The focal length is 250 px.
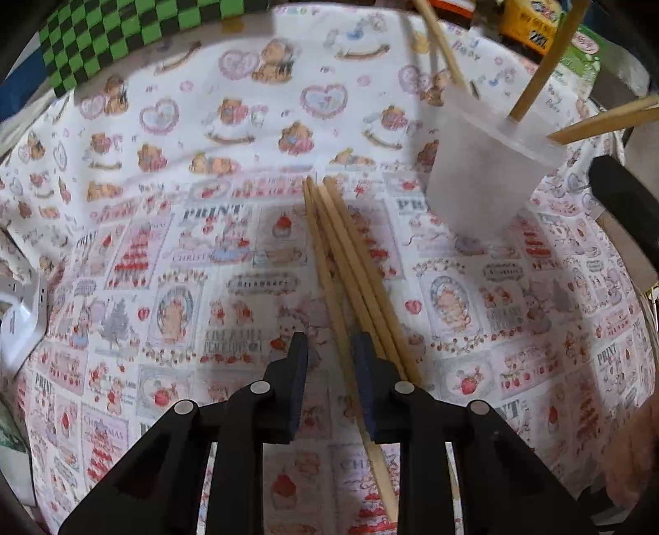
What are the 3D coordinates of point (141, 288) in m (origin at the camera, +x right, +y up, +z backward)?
(-0.133, -0.010, -0.145)

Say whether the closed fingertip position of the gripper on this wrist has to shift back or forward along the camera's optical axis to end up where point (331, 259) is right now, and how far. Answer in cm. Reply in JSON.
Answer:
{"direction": "forward", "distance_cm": 2.9}

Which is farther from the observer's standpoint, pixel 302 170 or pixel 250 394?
pixel 302 170

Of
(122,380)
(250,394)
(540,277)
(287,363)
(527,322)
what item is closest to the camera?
(250,394)

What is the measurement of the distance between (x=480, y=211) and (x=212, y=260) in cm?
18.9

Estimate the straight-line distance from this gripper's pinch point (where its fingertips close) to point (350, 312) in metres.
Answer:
0.022

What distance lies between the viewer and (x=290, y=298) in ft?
0.478

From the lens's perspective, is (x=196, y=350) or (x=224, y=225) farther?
(x=224, y=225)

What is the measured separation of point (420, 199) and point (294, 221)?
4.18 inches

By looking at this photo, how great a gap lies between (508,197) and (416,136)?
108 mm

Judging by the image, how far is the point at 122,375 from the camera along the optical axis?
0.112 metres

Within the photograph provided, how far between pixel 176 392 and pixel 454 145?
0.225m

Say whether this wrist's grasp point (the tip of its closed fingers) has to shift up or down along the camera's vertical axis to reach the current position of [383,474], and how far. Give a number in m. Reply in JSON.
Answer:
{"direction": "down", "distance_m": 0.064}

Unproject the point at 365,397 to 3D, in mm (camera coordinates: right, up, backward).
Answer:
(13, -43, -81)

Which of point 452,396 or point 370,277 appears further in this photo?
point 370,277

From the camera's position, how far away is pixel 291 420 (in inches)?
2.62

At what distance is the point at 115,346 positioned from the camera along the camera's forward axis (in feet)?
0.398

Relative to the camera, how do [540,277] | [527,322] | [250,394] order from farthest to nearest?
[540,277] > [527,322] > [250,394]

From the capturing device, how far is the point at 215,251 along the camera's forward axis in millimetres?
163

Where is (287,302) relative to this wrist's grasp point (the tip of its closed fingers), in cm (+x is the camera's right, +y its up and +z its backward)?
(-2.3, 1.9, -1.4)

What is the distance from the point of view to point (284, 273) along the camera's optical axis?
0.508 ft

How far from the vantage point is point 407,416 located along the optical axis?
0.066 meters

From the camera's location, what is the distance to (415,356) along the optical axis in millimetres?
128

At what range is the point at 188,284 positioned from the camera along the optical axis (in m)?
0.149

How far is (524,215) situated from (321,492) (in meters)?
0.286

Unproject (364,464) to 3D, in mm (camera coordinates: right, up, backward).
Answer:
(18, -93, -98)

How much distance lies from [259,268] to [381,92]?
0.537 ft
